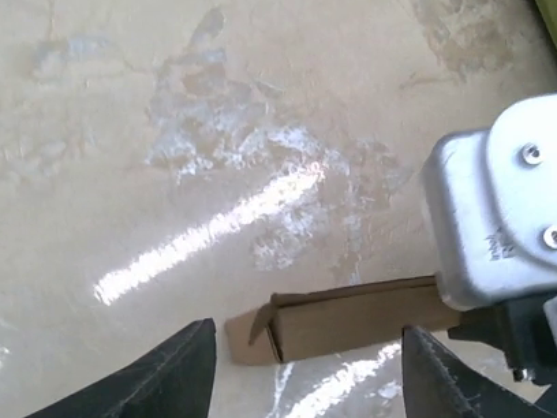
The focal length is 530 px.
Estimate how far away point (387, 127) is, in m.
0.369
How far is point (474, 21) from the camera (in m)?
0.420
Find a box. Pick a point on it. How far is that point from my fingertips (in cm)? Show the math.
Where the fingertips would meet: pixel (307, 332), depth ~ 14.8 cm
Box: pixel (348, 324), depth ~ 23.8 cm
Ahead = object depth - fingertip depth = 23.8 - 14.8 = 9.0 cm
Right of the fingertips ~ 1.4 cm
Down from the fingertips ~ 1.1 cm
Distance = sqrt(ahead**2 + right**2 + down**2) = sqrt(9.0**2 + 1.4**2 + 1.1**2) = 9.2 cm
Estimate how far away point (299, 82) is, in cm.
35.2
